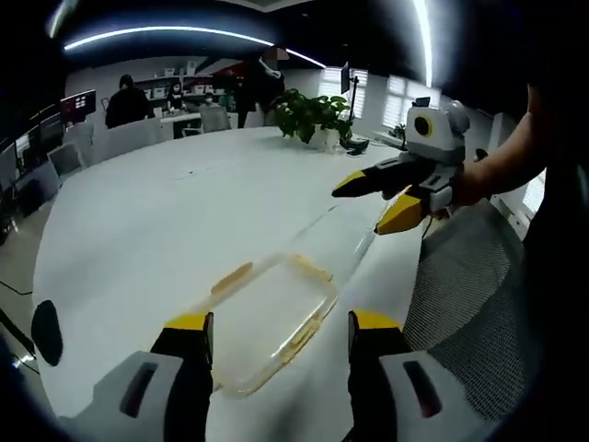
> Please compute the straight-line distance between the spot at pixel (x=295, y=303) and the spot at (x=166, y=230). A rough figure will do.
24 cm.
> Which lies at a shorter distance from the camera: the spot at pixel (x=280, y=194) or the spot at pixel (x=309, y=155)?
The spot at pixel (x=280, y=194).
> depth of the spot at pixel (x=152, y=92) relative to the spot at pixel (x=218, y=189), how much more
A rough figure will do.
298 cm.
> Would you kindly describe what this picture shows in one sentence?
A wide-angle view of an office shows a gripper over a clear container on a white table, with another yellow-tipped gripper at the right, a green potted plant and people in the background.
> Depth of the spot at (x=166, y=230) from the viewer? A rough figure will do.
29 cm.
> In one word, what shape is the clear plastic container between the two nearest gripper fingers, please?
Rectangular
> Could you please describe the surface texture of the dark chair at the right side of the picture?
It has a fine mesh texture.
